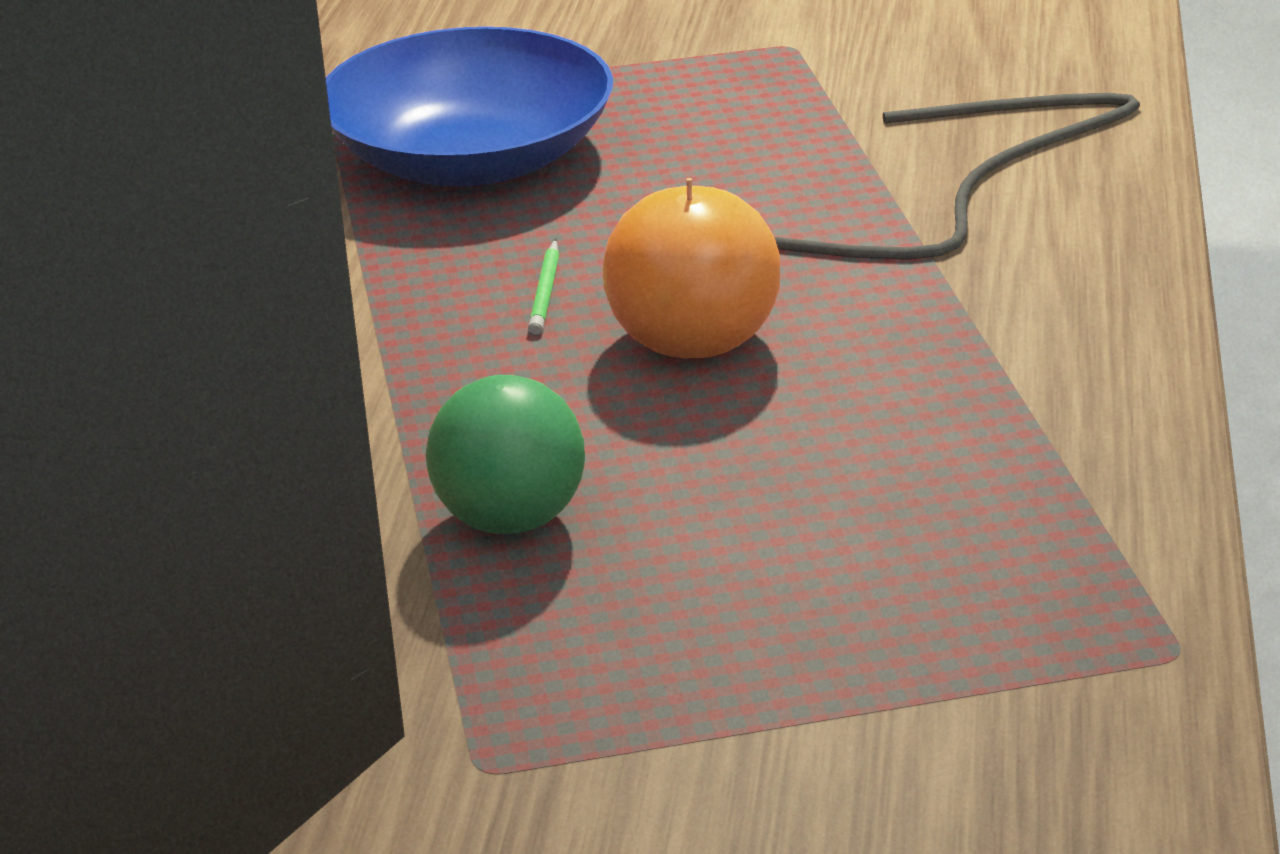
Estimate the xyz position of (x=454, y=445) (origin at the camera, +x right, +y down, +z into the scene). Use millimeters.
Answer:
(-76, 8, 963)

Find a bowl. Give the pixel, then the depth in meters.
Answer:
(467, 103), 1.333 meters

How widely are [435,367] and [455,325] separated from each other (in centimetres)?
3.9

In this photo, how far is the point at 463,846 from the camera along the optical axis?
843mm

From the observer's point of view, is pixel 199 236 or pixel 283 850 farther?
pixel 283 850

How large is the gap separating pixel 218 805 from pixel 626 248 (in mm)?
456

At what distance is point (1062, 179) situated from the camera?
124.8 centimetres

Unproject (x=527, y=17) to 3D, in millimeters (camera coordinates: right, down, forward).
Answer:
(-69, -251, 1449)

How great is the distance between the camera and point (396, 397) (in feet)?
3.584

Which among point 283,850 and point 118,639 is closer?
point 118,639

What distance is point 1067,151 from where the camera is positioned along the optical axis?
1.274 metres

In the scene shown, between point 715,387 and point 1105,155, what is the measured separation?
30.8 cm

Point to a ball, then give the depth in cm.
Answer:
[505, 454], 95.6 cm

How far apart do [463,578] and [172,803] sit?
32.2 cm

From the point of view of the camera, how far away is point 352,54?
141.3 centimetres

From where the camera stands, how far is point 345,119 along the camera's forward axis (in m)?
1.286

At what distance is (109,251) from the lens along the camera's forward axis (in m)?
0.575

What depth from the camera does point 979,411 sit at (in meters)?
1.065

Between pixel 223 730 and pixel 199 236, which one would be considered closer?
pixel 199 236
